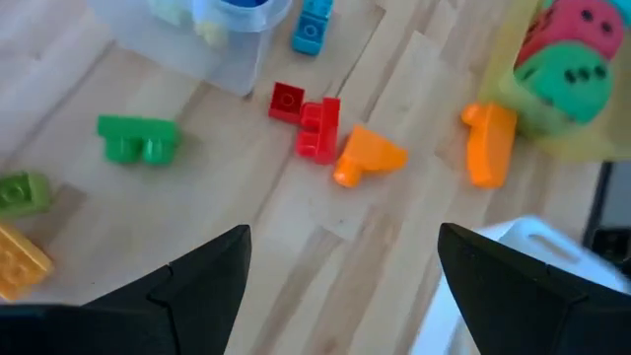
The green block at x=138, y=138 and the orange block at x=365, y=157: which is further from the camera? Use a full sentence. Of the green block at x=138, y=138 and the orange block at x=365, y=157, the one with the larger depth is the orange block.
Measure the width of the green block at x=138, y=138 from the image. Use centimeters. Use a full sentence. The real width of the green block at x=138, y=138 is roughly 4.2 centimeters.
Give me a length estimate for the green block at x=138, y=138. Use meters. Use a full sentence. The estimate for the length of the green block at x=138, y=138 is 0.061 meters.
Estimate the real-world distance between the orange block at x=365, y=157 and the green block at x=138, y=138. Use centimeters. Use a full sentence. The straight-line distance between the orange block at x=365, y=157 and the green block at x=138, y=138 is 21.1 centimeters.
